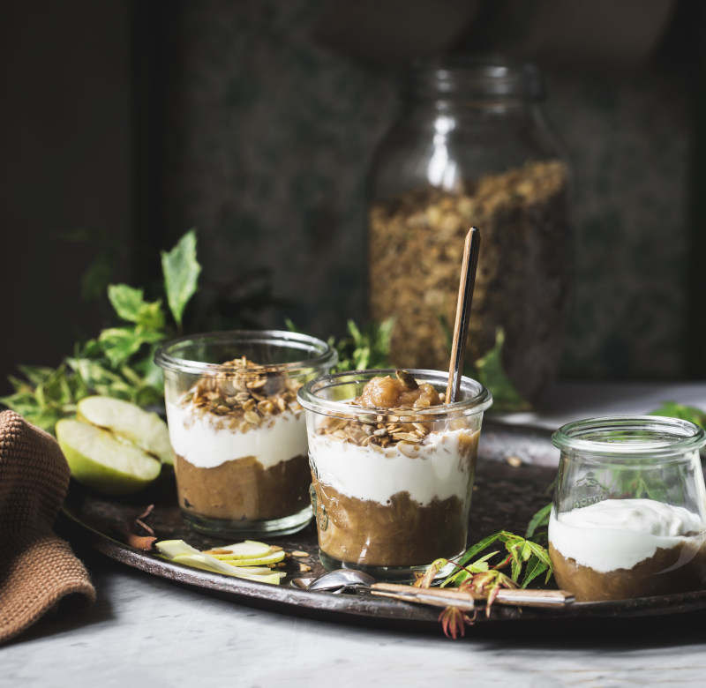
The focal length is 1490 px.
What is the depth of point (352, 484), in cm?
65.5
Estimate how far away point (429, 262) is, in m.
0.979
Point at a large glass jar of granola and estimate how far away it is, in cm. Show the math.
Pixel: (455, 191)
Edges: (463, 59), (524, 398)
Size in pixels = sqrt((524 - 463)**2 + (398 - 59)**2) = 344 px
Actual size ~ 23.2 cm
Distance = focal length * actual size / size in pixels = 1490 * 23.2 / 344 = 100.5 cm
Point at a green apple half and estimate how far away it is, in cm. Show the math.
Pixel: (105, 459)
Edges: (56, 431), (151, 482)
Size in pixels = sqrt((151 - 56)**2 + (482 - 431)**2) = 108 px
Actual size ~ 5.6 cm
Distance = focal length * actual size / size in pixels = 1490 * 5.6 / 108 = 77.3 cm
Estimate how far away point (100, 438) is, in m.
0.780
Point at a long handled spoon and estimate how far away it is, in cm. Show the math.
Pixel: (463, 311)
Edges: (451, 403), (474, 227)
Size in pixels = sqrt((474 - 451)**2 + (403 - 227)**2) = 177 px
Actual size ~ 8.1 cm
Distance = focal length * actual size / size in pixels = 1490 * 8.1 / 177 = 68.2 cm
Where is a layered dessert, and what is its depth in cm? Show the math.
Pixel: (392, 477)
Edges: (381, 565), (406, 375)
Size in pixels = sqrt((406 - 381)**2 + (565 - 375)**2) = 192 px
Actual size ~ 8.5 cm
Distance = focal length * actual size / size in pixels = 1490 * 8.5 / 192 = 66.0 cm
